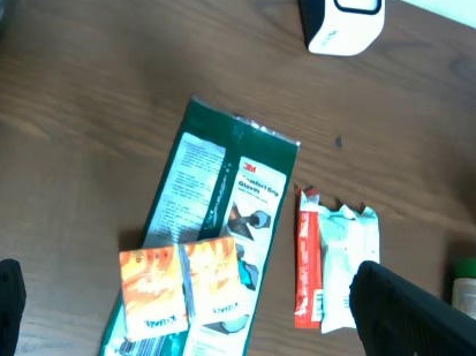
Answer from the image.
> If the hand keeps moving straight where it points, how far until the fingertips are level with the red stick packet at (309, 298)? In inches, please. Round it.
Roughly 8 inches.
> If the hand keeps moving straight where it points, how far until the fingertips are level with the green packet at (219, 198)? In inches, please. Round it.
Roughly 11 inches.
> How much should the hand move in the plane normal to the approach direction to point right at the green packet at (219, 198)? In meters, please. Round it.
To center the green packet at (219, 198) on the tool axis, the gripper moves 0.04 meters to the right and 0.15 meters down.
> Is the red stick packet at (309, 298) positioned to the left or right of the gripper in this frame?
That's right.
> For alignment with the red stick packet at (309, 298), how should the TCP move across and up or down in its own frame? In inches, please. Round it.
It's 5 inches to the right and 10 inches down.
